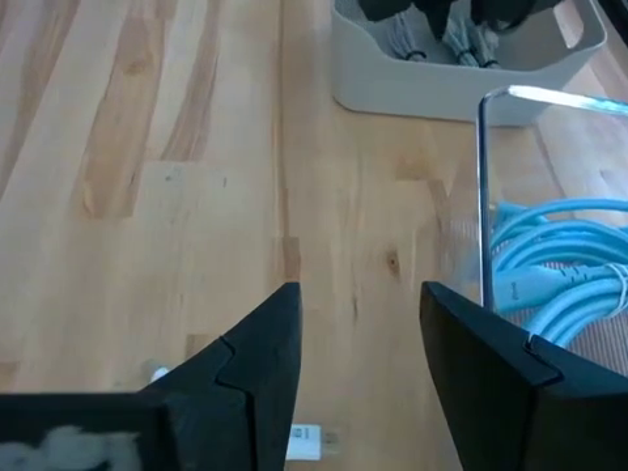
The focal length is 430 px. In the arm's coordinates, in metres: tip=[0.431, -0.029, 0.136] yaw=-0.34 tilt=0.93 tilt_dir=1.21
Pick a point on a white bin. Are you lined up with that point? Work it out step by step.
White bin: at (435, 89)
Spot straight below the gripper: (339, 413)
Offset right in the picture ≈ 0.071 m
Offset up in the picture ≈ 0.222 m
Picture right, in the arm's axes = (cos(yaw), sin(yaw)) = (cos(-0.34), sin(-0.34)) = (0.943, -0.333)
Picture up, in the arm's axes = (-sin(yaw), cos(yaw)) = (0.333, 0.943)
Move = offset right · picture right + offset up · picture up = 0.071 · (0.943, -0.333) + 0.222 · (0.333, 0.943) = (0.141, 0.186) m
Goal = tip + move = (0.431, -0.029) + (0.141, 0.186) = (0.572, 0.157) m
Distance to move = √(0.141² + 0.186²) = 0.233 m
Lined up (within 0.02 m)? 0.233 ≥ 0.02, so no
